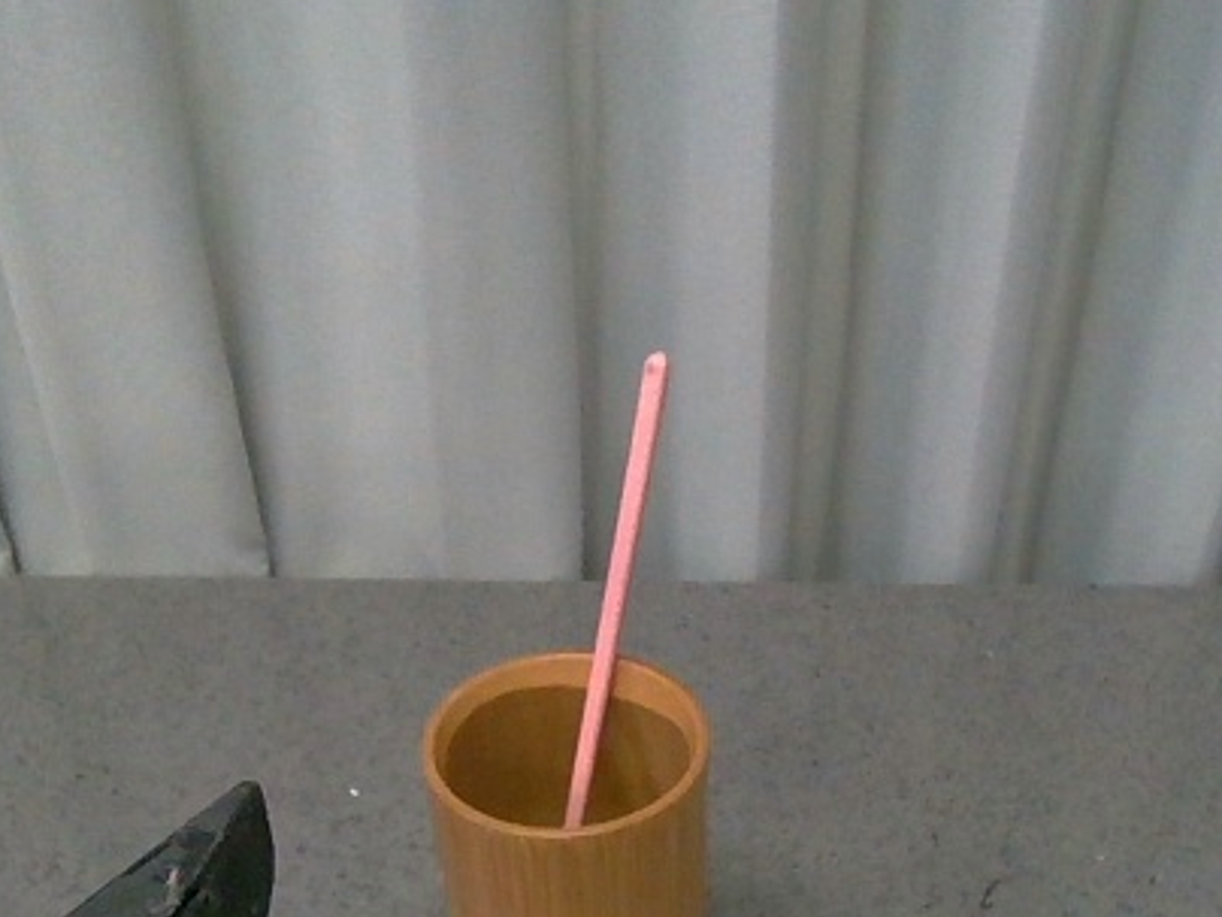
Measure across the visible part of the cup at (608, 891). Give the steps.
Actual span ≈ 7.5 cm
Opposite edges: (446, 891), (703, 891)
Span in the image = 703 - 446 = 257 px
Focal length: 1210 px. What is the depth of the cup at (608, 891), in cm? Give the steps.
Distance from the camera = focal length * actual span / span in the image = 1210 * 7.5 / 257 = 35.3 cm
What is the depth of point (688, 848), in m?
0.35
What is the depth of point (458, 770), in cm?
36.2
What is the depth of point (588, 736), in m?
0.37
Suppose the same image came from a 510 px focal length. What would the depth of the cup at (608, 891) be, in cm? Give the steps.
Distance from the camera = focal length * actual span / span in the image = 510 * 7.5 / 257 = 14.9 cm
